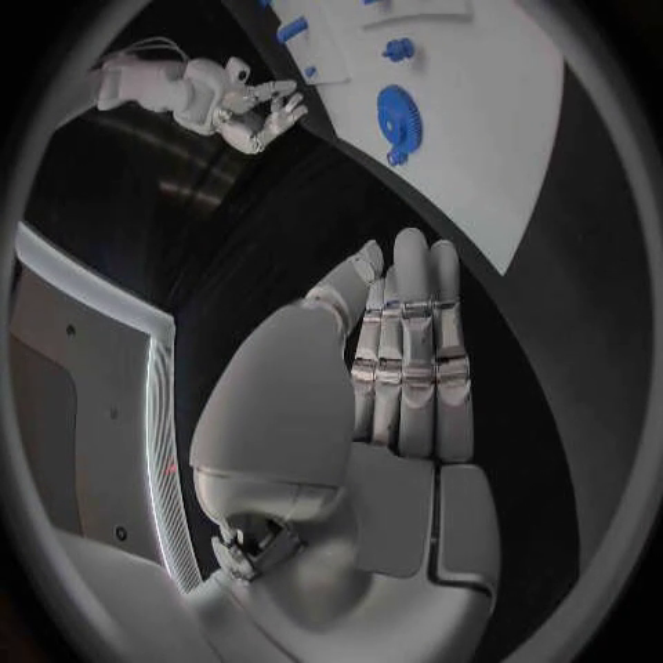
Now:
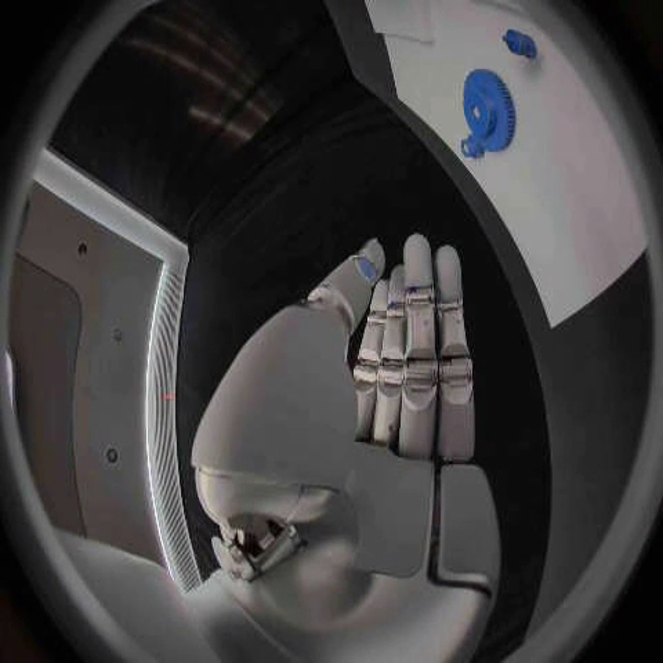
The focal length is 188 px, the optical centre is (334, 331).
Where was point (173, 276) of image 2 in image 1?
[161, 348]
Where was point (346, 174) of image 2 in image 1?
[310, 218]
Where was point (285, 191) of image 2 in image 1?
[257, 247]
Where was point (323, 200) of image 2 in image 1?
[293, 247]
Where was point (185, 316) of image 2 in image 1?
[177, 384]
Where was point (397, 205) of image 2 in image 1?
[360, 233]
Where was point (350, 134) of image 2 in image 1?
[309, 180]
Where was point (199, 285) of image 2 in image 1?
[188, 353]
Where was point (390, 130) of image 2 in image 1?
[344, 166]
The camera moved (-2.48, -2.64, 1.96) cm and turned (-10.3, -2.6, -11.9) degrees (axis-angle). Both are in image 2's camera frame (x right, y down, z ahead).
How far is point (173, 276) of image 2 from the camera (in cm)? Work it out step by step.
Same point in image 1: (161, 348)
Lens distortion: too large to triangulate
Estimated depth ≈ 127.8 cm
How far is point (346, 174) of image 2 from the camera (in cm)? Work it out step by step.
Same point in image 1: (310, 218)
Lens distortion: too large to triangulate
Estimated depth ≈ 77.9 cm
